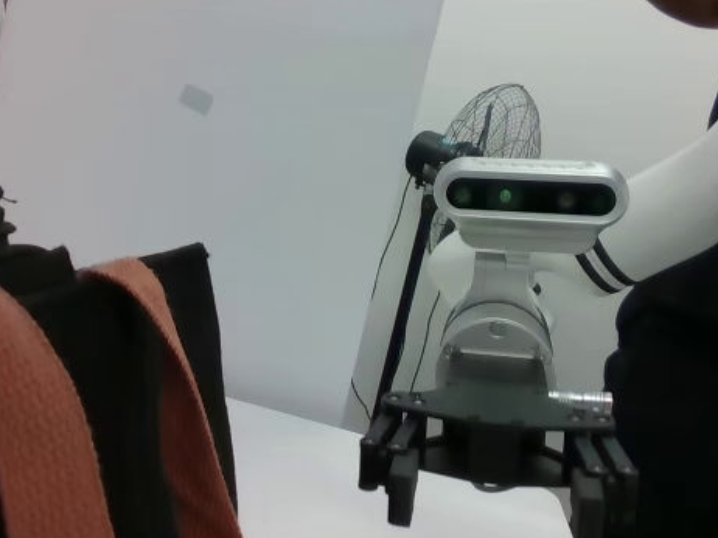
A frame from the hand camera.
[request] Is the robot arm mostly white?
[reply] Yes, mostly white.
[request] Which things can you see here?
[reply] A robot arm with a camera and a black gripper, a fan, some orange and black fabric, and a white surface.
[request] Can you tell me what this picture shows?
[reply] A white robot arm with a silver camera and a black gripper faces the viewer in front of a pale wall, with orange and black fabric hanging on the left.
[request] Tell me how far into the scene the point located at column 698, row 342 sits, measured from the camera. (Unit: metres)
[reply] 0.919 m
